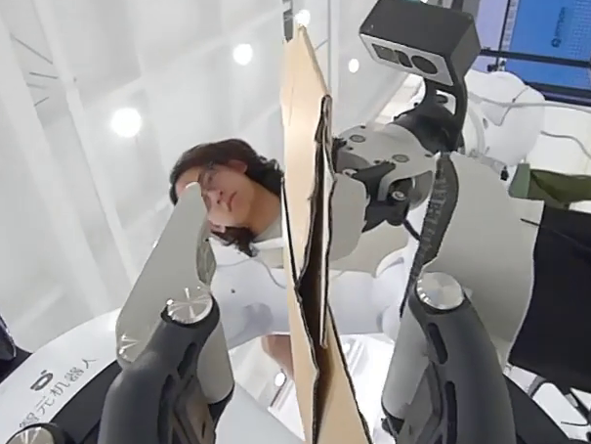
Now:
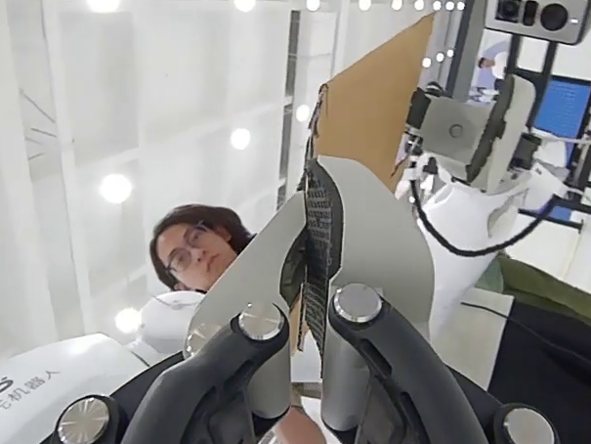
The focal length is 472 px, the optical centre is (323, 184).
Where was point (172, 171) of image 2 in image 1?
[181, 98]
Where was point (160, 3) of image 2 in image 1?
out of view
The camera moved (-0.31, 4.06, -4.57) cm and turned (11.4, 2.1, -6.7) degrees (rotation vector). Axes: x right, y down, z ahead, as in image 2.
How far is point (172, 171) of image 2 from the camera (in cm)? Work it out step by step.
In image 1: (181, 98)
Lens distortion: small
Without the rotation = (181, 98) rotated by (-11.4, -2.1, 6.7) degrees = (170, 175)
Parallax in y = 175 - 171 = 4 px, too small to triangulate
Depth by eye ≈ 435.3 cm
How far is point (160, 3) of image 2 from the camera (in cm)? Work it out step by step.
In image 1: out of view, so can't triangulate
Depth by eye ≈ 390.2 cm
